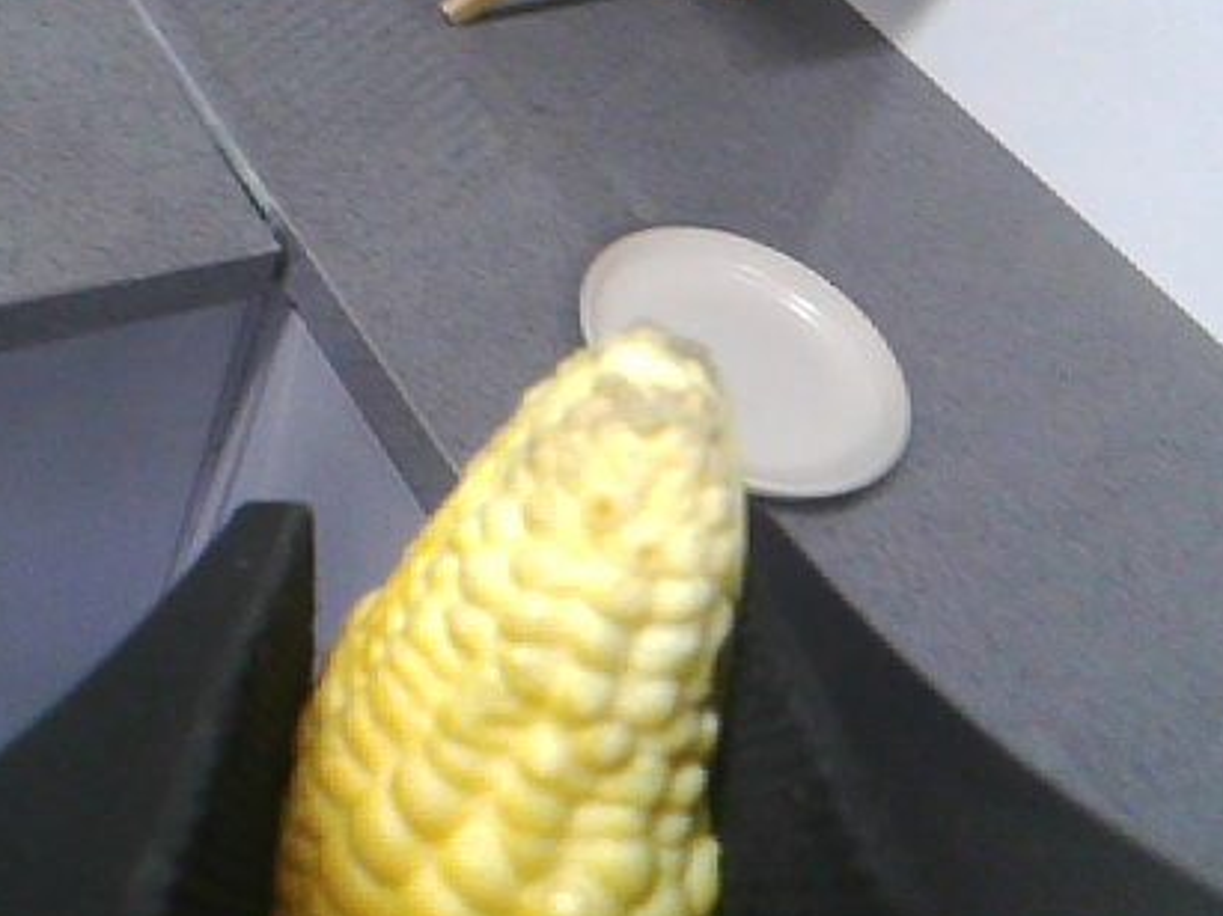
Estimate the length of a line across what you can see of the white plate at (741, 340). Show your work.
Physical size ≈ 20.2 cm
Opposite edges: (628, 236), (884, 472)
Apparent size = √((884 − 628)² + (472 − 236)²) = 348 px
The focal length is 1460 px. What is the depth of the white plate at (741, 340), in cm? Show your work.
Depth = focal length × physical size ÷ apparent size = 1460 × 20.2 ÷ 348 = 84.7 cm
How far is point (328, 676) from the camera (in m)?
0.113
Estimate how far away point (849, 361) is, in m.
0.881
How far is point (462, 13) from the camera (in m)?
1.030
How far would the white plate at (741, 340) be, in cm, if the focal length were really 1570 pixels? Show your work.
Depth = focal length × physical size ÷ apparent size = 1570 × 20.2 ÷ 348 = 91.1 cm
